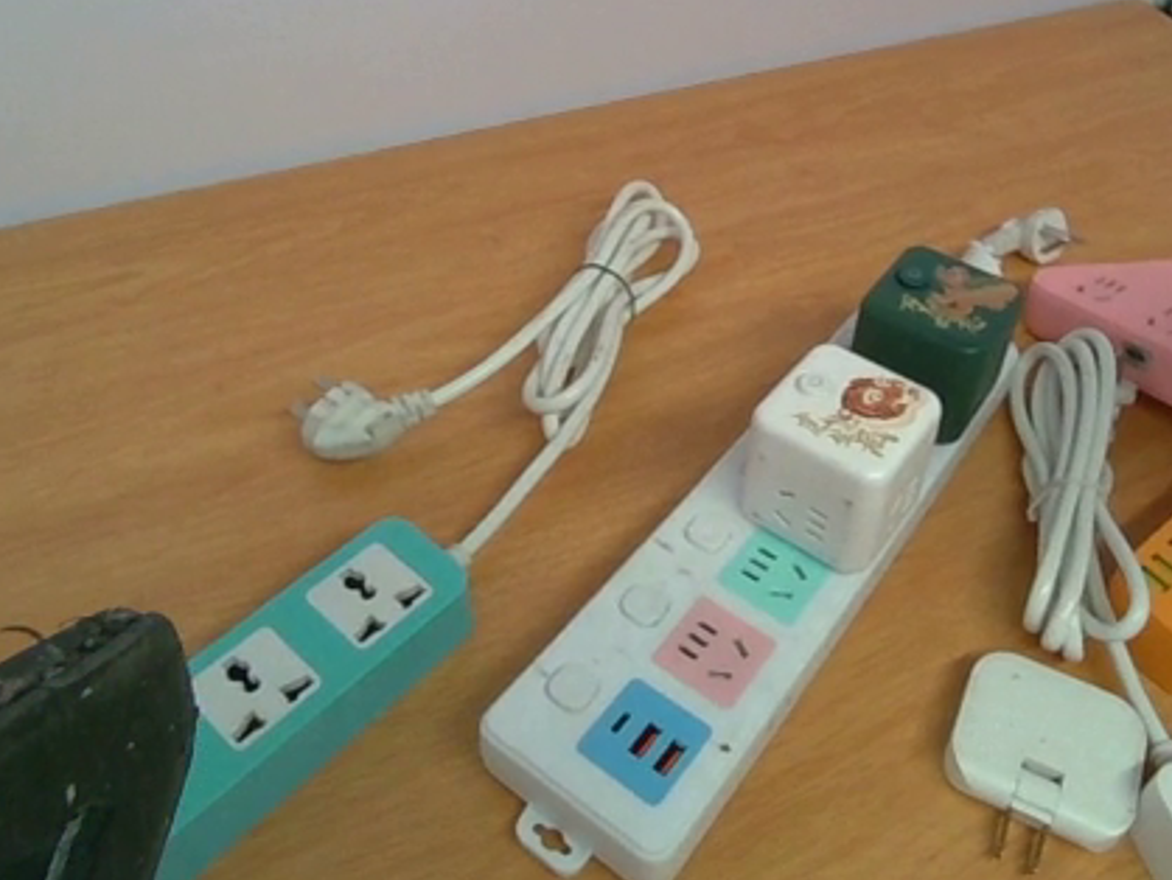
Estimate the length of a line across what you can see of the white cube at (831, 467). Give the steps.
Actual span ~ 7.4 cm
Opposite edges: (795, 541), (881, 368)
Span in pixels = sqrt((881 - 795)**2 + (541 - 368)**2) = 193 px
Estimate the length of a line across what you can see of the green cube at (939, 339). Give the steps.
Actual span ~ 6.7 cm
Opposite edges: (866, 293), (998, 377)
Span in pixels = sqrt((998 - 866)**2 + (377 - 293)**2) = 156 px
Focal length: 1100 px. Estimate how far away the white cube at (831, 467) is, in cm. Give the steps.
Depth = focal length * actual span / span in pixels = 1100 * 7.4 / 193 = 42.2 cm
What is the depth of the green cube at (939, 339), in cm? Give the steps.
Depth = focal length * actual span / span in pixels = 1100 * 6.7 / 156 = 47.2 cm
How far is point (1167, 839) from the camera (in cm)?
36.2
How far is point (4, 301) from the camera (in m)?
0.545
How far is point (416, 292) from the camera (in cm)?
57.0
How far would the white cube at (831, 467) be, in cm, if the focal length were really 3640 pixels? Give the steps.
Depth = focal length * actual span / span in pixels = 3640 * 7.4 / 193 = 139.6 cm
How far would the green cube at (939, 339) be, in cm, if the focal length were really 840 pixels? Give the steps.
Depth = focal length * actual span / span in pixels = 840 * 6.7 / 156 = 36.1 cm
